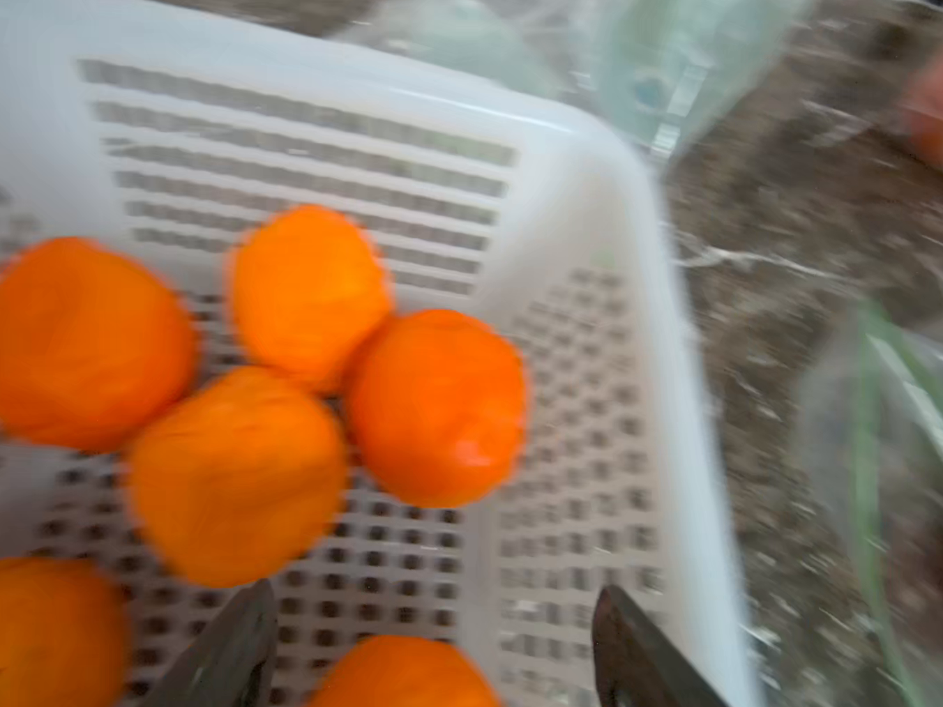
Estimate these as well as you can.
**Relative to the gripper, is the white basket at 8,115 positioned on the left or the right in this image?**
left

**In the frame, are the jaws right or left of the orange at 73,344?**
right

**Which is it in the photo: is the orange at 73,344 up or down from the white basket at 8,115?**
down

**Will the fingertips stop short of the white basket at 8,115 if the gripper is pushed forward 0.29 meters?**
No

